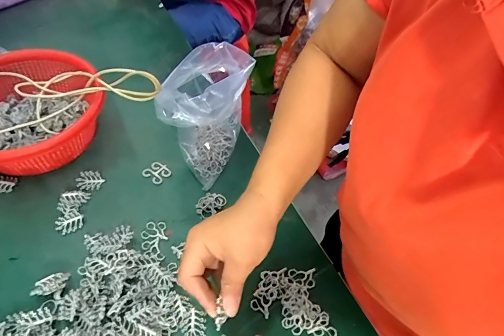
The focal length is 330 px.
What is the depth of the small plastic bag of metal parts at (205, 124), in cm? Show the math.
Edges: (250, 55), (192, 172)
Physical size ≈ 19.8 cm
Size in the image = √((250 - 192)² + (172 - 55)²) = 131 px
Depth = focal length · physical size / size in the image = 330 · 19.8 / 131 = 49.9 cm
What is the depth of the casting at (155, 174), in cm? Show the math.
Edges: (144, 177), (161, 163)
Physical size ≈ 3.5 cm
Size in the image = √((161 - 144)² + (177 - 163)²) = 22 px
Depth = focal length · physical size / size in the image = 330 · 3.5 / 22 = 52.5 cm
